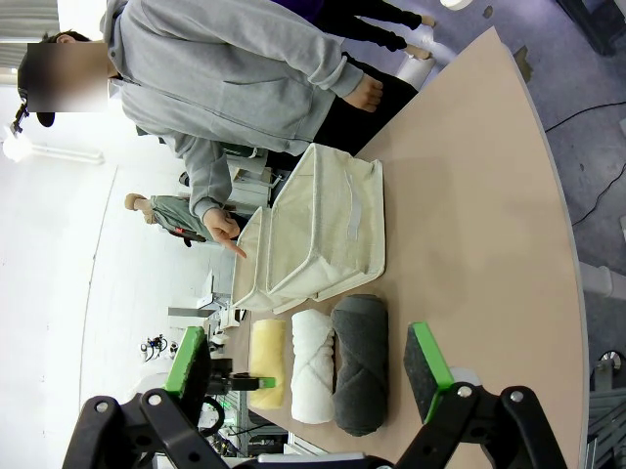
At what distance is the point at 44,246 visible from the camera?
176.24 inches

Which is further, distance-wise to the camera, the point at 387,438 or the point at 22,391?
the point at 22,391

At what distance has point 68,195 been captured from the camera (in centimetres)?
508.8

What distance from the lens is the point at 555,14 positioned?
3.432ft

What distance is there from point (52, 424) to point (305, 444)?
14.999 ft

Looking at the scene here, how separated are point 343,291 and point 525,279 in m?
0.39

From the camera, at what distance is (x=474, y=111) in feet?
1.39

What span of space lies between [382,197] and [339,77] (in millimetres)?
239

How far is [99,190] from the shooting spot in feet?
17.99

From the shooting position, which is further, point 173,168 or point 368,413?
point 173,168

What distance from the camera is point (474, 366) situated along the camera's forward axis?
35.7 centimetres

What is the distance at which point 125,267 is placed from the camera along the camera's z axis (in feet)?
16.87

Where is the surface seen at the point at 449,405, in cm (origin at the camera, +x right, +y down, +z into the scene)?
(3.7, 4.5, 8.5)

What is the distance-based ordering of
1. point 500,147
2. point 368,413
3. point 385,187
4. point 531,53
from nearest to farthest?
1. point 500,147
2. point 368,413
3. point 385,187
4. point 531,53

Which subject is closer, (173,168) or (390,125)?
(390,125)

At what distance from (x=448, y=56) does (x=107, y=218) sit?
222.50 inches

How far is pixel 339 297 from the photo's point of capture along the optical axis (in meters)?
0.69

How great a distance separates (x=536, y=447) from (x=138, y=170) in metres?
7.00

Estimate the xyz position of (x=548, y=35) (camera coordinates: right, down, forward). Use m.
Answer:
(1.001, -0.881, 1.100)

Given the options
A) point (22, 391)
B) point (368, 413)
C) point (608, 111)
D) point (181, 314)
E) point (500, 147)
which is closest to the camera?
point (500, 147)

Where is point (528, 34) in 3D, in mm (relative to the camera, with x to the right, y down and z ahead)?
(967, -933, 1202)

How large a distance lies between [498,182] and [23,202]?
6618mm

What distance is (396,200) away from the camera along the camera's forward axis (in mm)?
570
